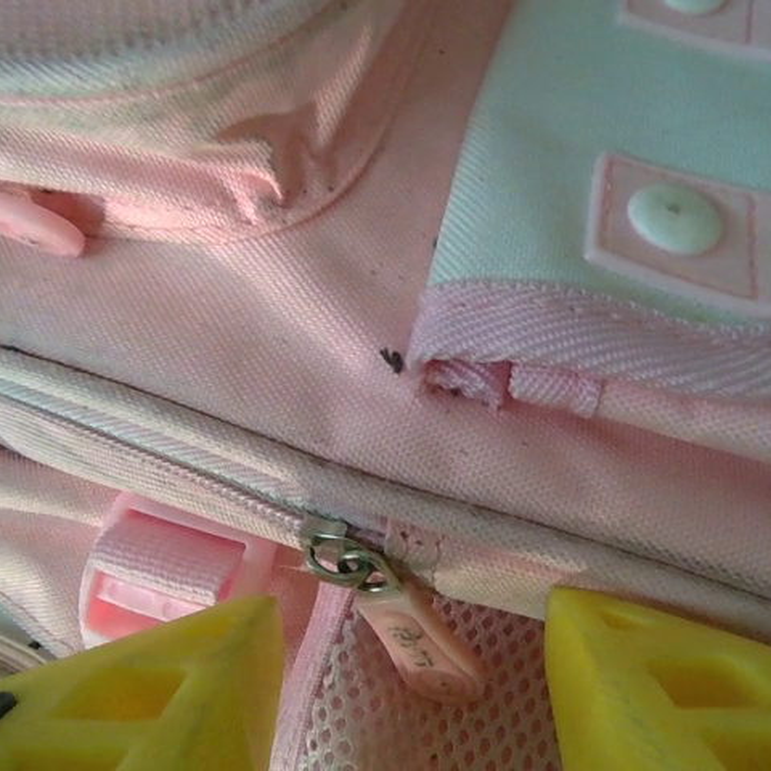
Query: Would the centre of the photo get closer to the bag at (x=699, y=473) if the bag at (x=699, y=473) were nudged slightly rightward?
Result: No
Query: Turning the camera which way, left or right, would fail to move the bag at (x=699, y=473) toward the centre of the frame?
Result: Left
